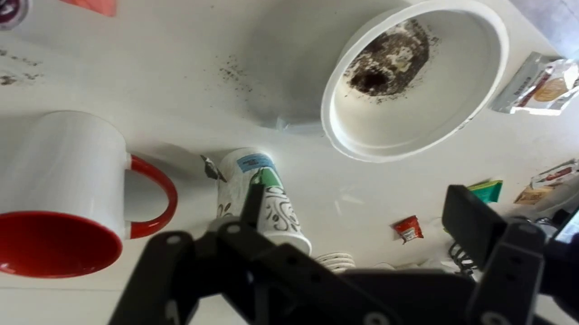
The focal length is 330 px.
Ranking point (318, 290) and point (41, 175) by depth, the farther comes out as point (41, 175).
Point (511, 169) lies at roughly 48.2 centimeters from the camera.
Of point (467, 146) and point (196, 38), the more remote from the camera is point (467, 146).
By my estimate, point (499, 136) is 41.6 centimeters from the camera.
